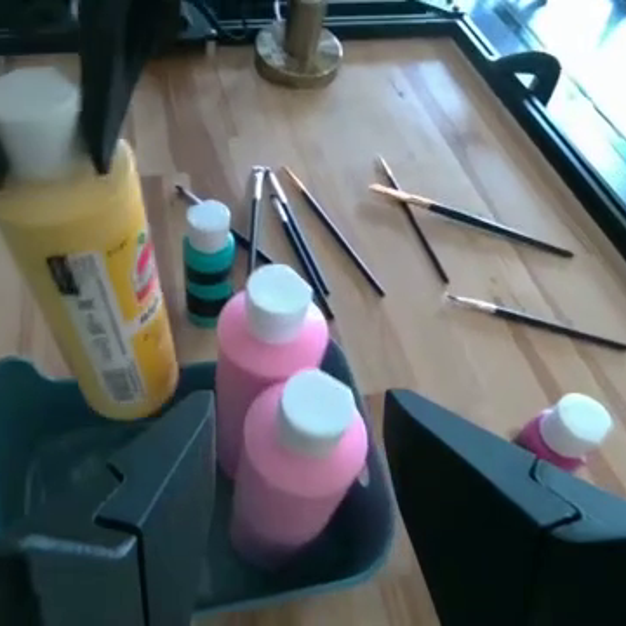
Would a rightward swipe starting at the pink squeeze bottle at (x=564, y=433), as seen by the camera, head toward the yellow bottle at (x=68, y=211)? no
A rope from the camera is just long enough to reach the yellow bottle at (x=68, y=211). Would it reach the pink squeeze bottle at (x=564, y=433) too? no
Would a robot be mistaken if it reported that the pink squeeze bottle at (x=564, y=433) appears right of the teal-banded jar at (x=207, y=242) in the camera image? no
If every pixel's x were replaced by width minus x, which side would the yellow bottle at (x=68, y=211) land on, left or right? right
Reading the image from its top edge downward, does the pink squeeze bottle at (x=564, y=433) come after the teal-banded jar at (x=207, y=242)? yes
Measuring x from the photo's centre, increasing to the left, is the teal-banded jar at (x=207, y=242)'s horizontal error negative or positive? positive
